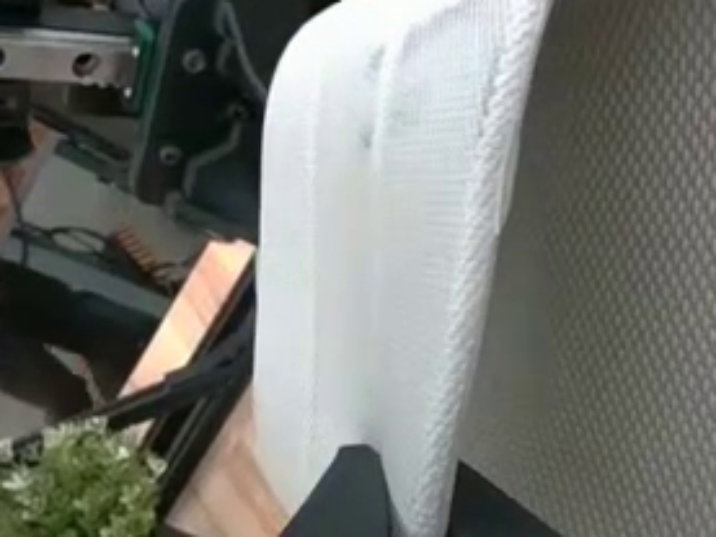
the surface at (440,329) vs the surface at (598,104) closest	the surface at (440,329)
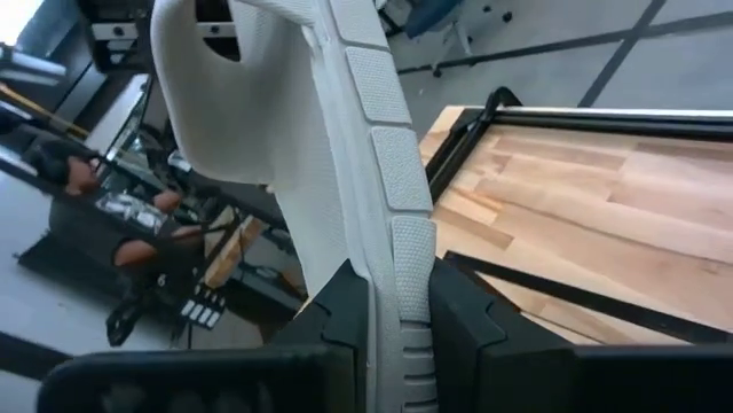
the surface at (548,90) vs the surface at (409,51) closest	the surface at (548,90)
